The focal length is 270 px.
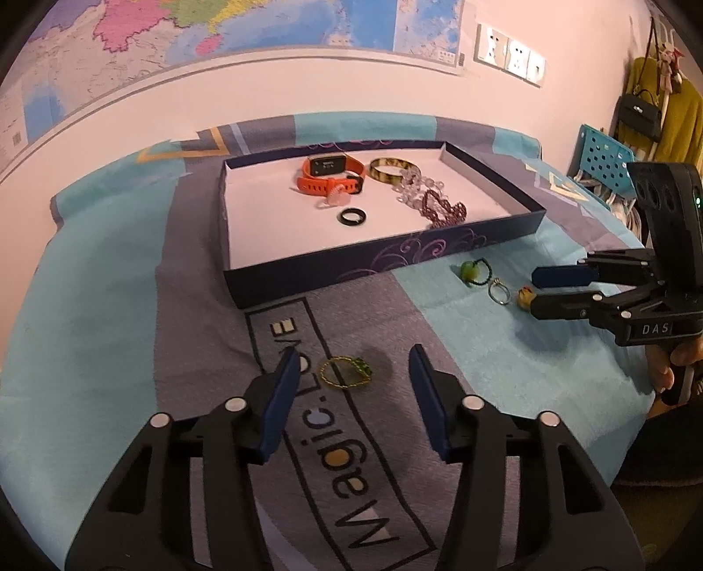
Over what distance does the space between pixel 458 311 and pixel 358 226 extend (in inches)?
4.15

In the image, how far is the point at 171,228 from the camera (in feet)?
0.68

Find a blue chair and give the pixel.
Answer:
[602, 163]

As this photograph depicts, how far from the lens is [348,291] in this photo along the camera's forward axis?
0.570ft

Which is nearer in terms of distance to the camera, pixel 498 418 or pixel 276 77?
pixel 498 418

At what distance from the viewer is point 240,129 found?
12.19 inches

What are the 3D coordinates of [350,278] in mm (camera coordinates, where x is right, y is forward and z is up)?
(-2, 176, 3)

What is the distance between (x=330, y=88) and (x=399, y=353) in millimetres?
386

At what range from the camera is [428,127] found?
0.41 metres

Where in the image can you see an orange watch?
(332,176)

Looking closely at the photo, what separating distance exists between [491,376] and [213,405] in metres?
0.15

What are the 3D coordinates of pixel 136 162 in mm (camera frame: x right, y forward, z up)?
(-309, 262, 172)

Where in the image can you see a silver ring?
[499,290]

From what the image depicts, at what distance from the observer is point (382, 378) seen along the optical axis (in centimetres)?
13.4

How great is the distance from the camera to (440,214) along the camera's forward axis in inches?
9.44

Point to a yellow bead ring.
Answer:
[524, 299]

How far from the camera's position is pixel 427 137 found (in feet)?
1.39

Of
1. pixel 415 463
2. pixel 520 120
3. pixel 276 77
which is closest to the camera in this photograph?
pixel 415 463

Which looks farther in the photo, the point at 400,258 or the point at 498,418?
the point at 400,258

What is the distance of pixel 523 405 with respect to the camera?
0.12 m

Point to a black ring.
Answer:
(352, 216)

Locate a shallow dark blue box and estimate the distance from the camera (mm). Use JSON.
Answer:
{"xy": [396, 259], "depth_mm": 181}

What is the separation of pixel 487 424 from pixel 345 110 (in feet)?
1.44
